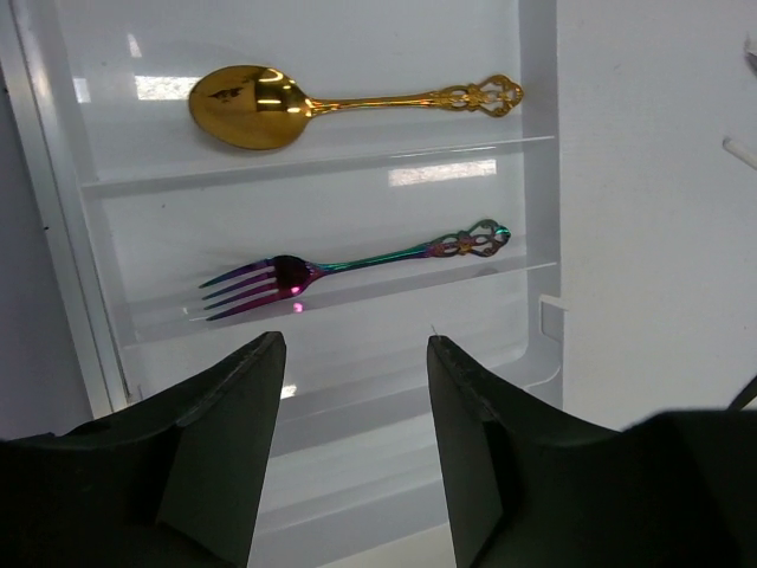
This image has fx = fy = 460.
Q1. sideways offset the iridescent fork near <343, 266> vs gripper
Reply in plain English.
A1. 0.5 inches left to line up with the iridescent fork near <343, 266>.

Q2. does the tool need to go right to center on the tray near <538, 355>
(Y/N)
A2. Y

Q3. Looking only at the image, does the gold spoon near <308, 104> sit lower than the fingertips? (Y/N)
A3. N.

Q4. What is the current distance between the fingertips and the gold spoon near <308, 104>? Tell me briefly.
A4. 6.2 inches in a straight line.

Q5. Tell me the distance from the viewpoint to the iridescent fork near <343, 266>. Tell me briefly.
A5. 11.2 inches or so.

